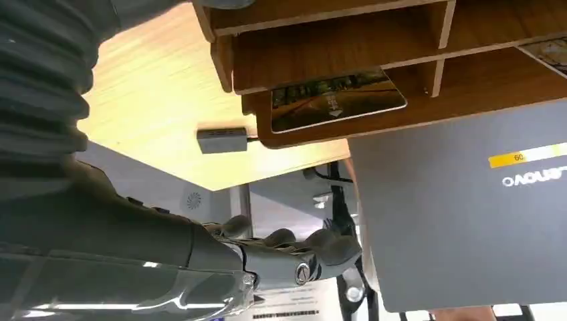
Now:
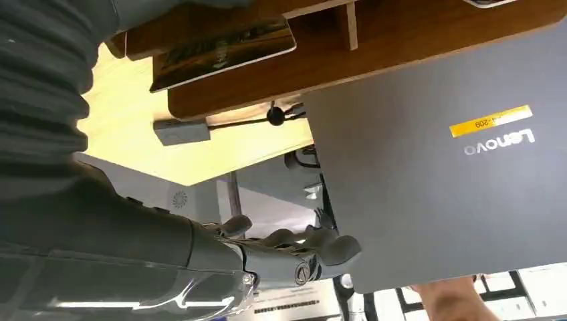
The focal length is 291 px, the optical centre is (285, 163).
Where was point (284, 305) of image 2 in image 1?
[283, 312]
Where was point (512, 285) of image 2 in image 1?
[520, 313]
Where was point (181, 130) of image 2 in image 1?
[222, 140]
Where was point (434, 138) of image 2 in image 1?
[472, 167]
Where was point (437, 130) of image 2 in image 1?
[476, 159]
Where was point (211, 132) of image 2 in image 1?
[248, 144]
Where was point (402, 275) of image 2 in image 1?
[432, 298]
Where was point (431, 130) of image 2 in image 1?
[469, 160]
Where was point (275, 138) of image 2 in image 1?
[308, 151]
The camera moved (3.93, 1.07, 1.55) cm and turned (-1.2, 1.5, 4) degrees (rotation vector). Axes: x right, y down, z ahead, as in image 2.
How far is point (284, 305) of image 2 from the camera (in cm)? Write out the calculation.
Same point in image 1: (283, 312)
Lens distortion: small
With the camera's turn undone = (283, 312) rotated by (1.2, -1.5, -4) degrees = (286, 304)
Parallax in x = 286 - 284 = 2 px, too small to triangulate
Estimated depth ≈ 532.8 cm
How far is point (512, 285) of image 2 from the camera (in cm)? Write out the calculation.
Same point in image 1: (520, 313)
Lens distortion: small
With the camera's turn undone = (520, 313) rotated by (1.2, -1.5, -4) degrees = (515, 286)
Parallax in x = 515 - 512 = 3 px, too small to triangulate
Estimated depth ≈ 489.6 cm
